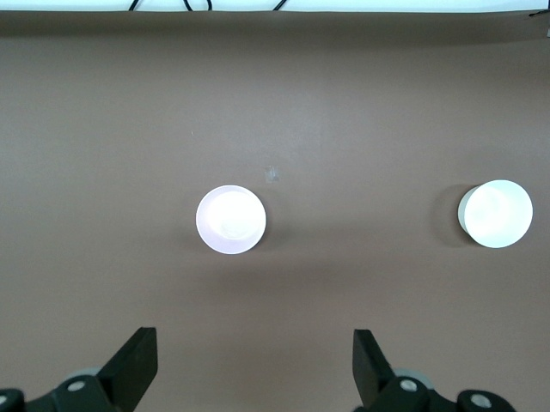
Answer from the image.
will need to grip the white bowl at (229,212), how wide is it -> The white bowl at (229,212): about 12.2 cm.
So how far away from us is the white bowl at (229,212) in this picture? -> About 60.5 cm.
